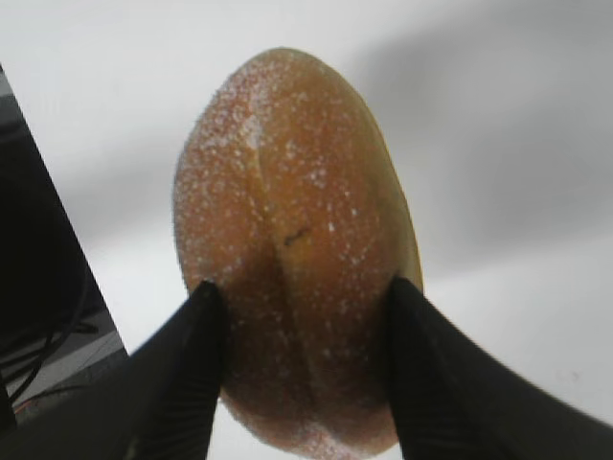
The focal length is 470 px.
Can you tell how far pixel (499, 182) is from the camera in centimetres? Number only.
23
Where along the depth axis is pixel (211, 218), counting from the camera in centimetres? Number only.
11
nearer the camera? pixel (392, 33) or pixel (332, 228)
pixel (332, 228)
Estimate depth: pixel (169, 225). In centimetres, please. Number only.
26
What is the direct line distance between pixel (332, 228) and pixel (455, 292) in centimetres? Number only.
17
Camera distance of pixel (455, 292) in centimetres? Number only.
24
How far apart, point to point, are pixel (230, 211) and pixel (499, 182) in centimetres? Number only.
16
